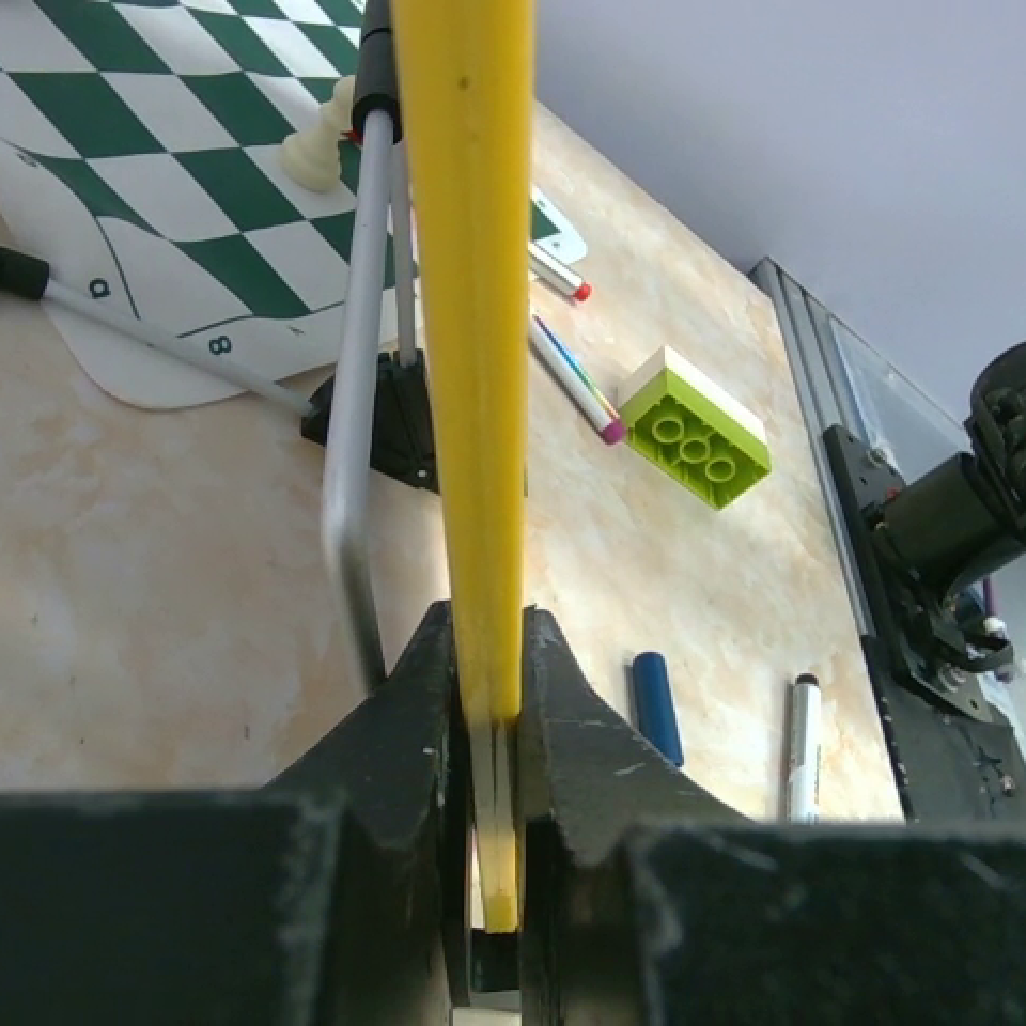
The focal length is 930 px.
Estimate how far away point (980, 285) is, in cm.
73.9
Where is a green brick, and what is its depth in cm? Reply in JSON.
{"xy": [693, 428], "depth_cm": 40.3}
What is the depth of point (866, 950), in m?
0.033
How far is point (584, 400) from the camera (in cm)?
39.4
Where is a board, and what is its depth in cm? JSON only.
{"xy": [120, 107], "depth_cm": 30.9}
